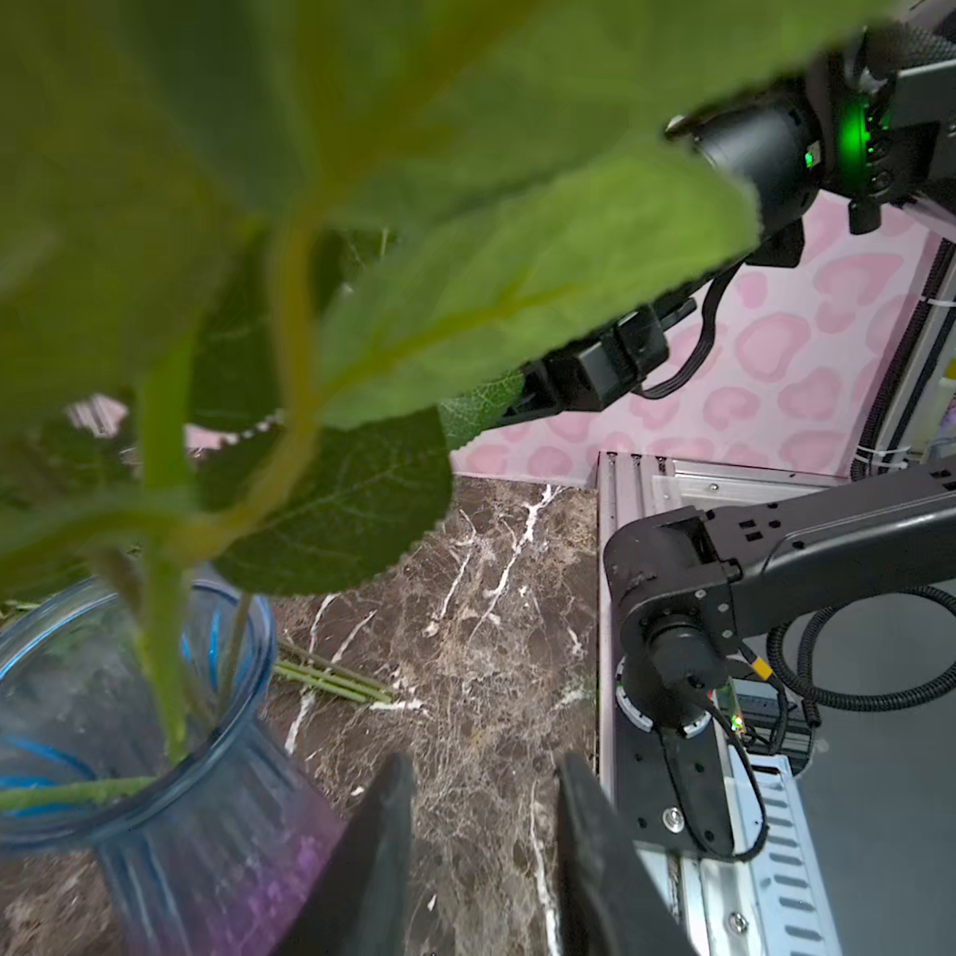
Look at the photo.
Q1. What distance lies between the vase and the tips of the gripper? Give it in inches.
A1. 6.2 in

